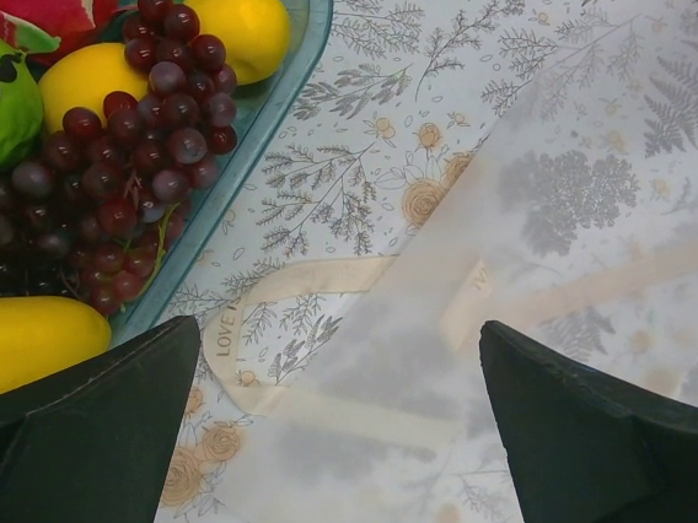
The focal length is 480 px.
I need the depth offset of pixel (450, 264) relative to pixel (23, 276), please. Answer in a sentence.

It's 8.8 cm deeper.

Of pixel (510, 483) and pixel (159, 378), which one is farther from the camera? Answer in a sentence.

Pixel (510, 483) lies farther out.

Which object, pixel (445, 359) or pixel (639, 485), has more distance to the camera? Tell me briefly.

Looks like pixel (445, 359).

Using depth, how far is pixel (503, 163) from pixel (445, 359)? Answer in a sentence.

My estimate is 16.5 cm.

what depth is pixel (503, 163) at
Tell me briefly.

Estimated at 39.5 cm.

